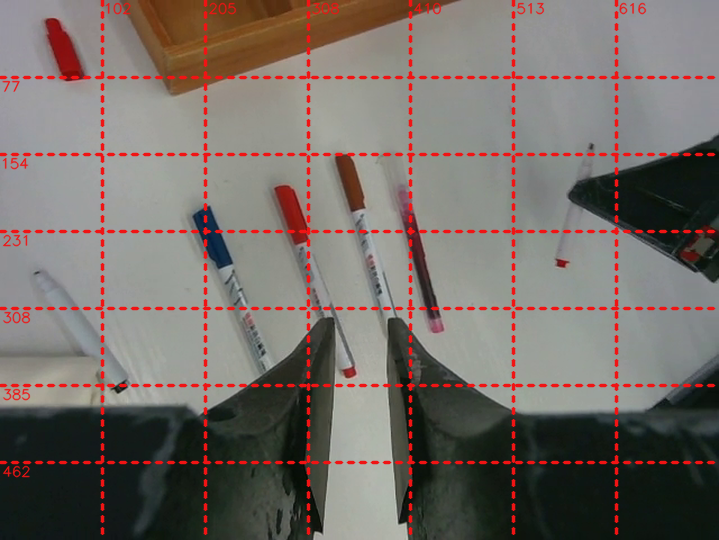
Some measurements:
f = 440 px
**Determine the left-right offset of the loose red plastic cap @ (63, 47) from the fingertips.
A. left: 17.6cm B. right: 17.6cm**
A

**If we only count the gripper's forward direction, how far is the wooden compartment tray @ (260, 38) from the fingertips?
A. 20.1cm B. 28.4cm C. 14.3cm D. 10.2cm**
A

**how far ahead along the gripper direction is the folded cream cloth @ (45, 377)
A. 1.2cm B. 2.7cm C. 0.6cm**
B

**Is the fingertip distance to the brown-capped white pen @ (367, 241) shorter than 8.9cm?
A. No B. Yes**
A

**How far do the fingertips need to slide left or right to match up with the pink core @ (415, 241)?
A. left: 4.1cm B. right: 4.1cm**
B

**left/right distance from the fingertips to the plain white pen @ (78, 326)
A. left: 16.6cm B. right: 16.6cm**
A

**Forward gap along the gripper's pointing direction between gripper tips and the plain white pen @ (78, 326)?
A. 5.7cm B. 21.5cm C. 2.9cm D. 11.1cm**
A

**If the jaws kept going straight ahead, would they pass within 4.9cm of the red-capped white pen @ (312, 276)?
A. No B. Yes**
A

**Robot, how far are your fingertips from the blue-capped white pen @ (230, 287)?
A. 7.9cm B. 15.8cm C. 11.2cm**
B

